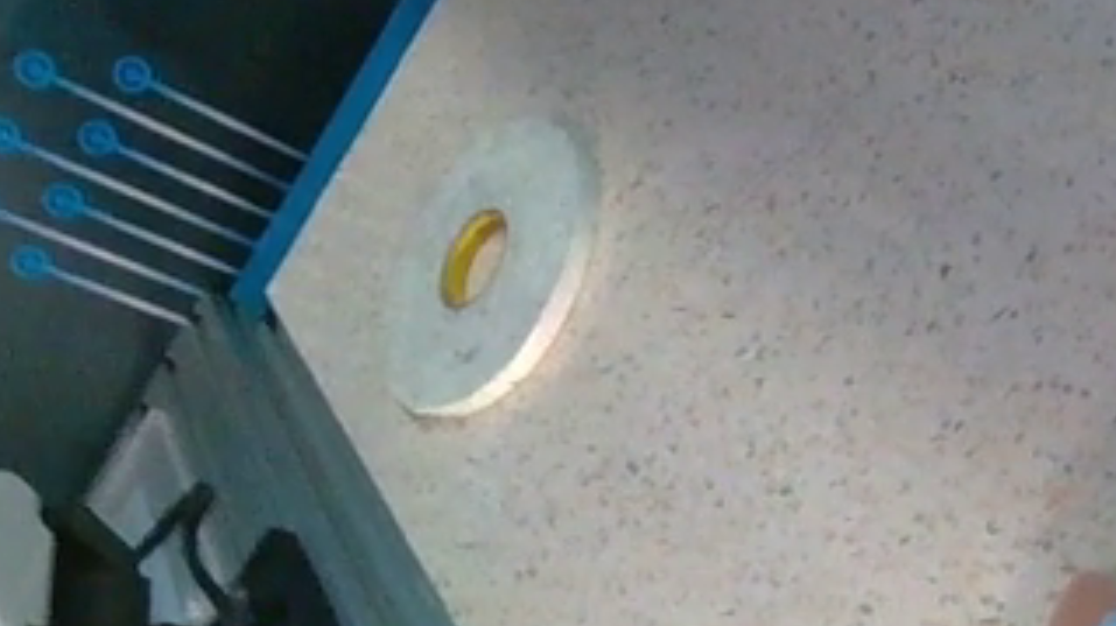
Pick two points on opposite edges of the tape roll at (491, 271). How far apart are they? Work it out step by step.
Physical span ≈ 11.9 cm
Opposite edges: (421, 411), (561, 130)
Span in pixels = √((561 - 421)² + (411 - 130)²) = 314 px
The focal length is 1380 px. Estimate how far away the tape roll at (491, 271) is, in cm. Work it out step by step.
Distance = focal length × physical span / span in pixels = 1380 × 11.9 / 314 = 52.3 cm
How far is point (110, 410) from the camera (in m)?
0.74
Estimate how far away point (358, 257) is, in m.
0.62
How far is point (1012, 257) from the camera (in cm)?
35.5
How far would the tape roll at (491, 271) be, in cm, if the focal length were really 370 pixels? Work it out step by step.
Distance = focal length × physical span / span in pixels = 370 × 11.9 / 314 = 14.0 cm
